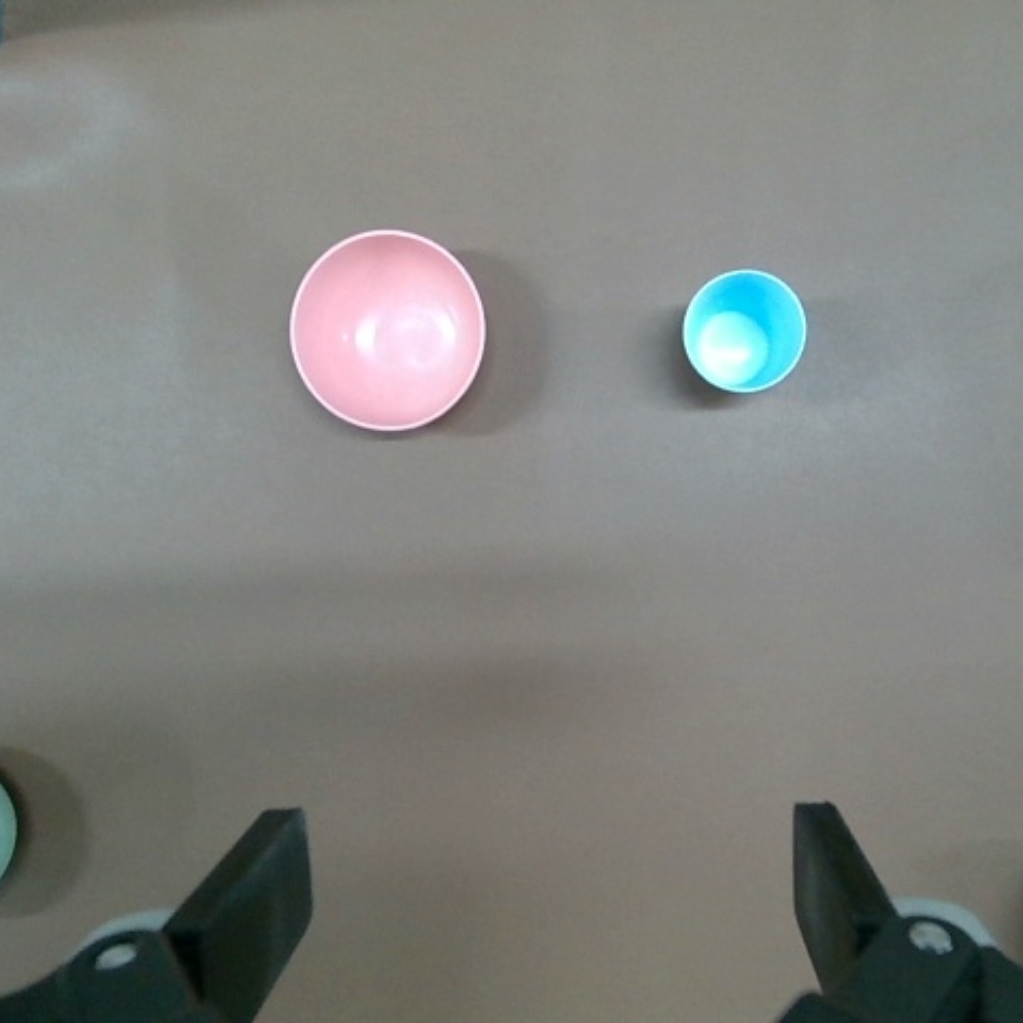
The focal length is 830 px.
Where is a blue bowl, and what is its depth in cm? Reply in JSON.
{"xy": [742, 320], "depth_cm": 58.3}
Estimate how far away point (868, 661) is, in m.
0.608
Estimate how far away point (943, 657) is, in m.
0.605
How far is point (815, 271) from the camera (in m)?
0.593
